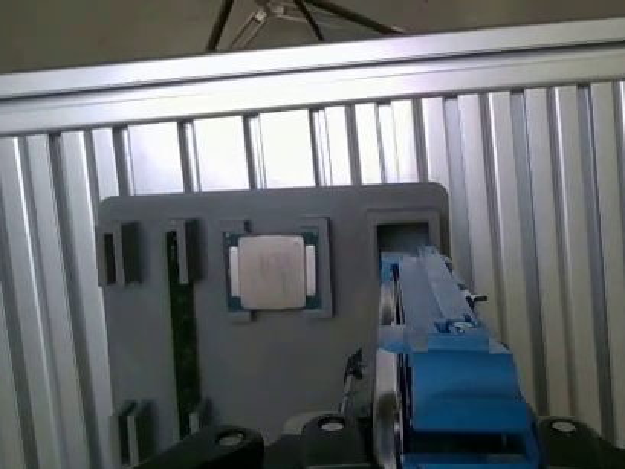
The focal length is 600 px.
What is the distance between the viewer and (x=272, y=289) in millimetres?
348

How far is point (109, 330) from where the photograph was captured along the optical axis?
37.6cm

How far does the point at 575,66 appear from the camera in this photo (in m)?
0.335

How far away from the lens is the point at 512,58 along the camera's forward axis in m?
0.341

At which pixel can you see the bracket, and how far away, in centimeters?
(456, 416), 10.4 centimeters

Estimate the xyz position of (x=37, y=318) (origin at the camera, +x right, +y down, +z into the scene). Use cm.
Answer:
(-16.6, 5.1, 38.7)

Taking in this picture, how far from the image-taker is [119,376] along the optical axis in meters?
0.380

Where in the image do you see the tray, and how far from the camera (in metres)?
(274, 364), 0.367 metres

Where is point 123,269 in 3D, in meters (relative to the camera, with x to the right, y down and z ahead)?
(-0.105, 0.019, 0.349)

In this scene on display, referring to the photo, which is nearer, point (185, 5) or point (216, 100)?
point (216, 100)

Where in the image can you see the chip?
(274, 272)

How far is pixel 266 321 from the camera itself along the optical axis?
364 mm

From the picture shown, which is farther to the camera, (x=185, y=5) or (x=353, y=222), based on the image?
(x=185, y=5)

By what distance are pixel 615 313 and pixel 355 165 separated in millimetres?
182

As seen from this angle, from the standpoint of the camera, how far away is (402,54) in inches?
13.52

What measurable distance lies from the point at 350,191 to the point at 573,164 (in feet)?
0.443

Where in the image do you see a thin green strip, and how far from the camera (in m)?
(176,310), 0.348 m

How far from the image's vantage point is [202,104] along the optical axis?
1.186 feet

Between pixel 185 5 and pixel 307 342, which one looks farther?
pixel 185 5

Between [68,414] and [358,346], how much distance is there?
7.30 inches

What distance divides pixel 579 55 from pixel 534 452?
1.007 feet

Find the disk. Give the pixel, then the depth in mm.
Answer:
(425, 304), 149 mm
